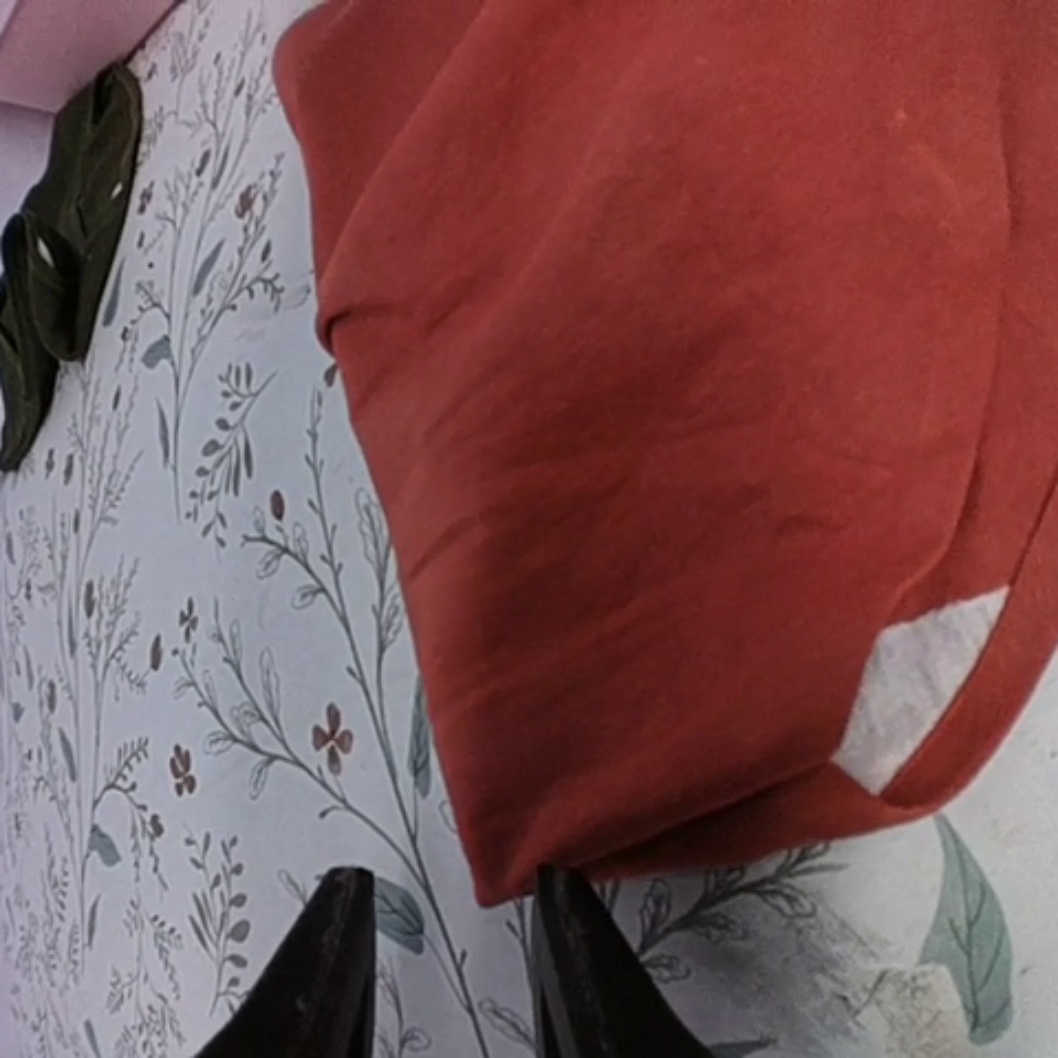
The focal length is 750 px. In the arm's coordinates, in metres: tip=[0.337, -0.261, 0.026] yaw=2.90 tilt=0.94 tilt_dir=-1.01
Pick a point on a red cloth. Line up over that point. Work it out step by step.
Red cloth: at (739, 318)
Spot straight below the gripper: (505, 881)
Offset right in the picture ~ 0.037 m
Offset up in the picture ~ 0.076 m
Picture right, in the arm's axes = (cos(yaw), sin(yaw)) = (cos(2.90), sin(2.90)) = (-0.971, 0.239)
Picture up, in the arm's axes = (-sin(yaw), cos(yaw)) = (-0.239, -0.971)
Move = offset right * picture right + offset up * picture up = 0.037 * (-0.971, 0.239) + 0.076 * (-0.239, -0.971) = (-0.054, -0.065) m
Target = tip + move = (0.337, -0.261) + (-0.054, -0.065) = (0.283, -0.326) m
Distance to move = sqrt((-0.054)**2 + (-0.065)**2) = 0.085 m
Already lined up (within 0.02 m)? 0.085 >= 0.02, so no
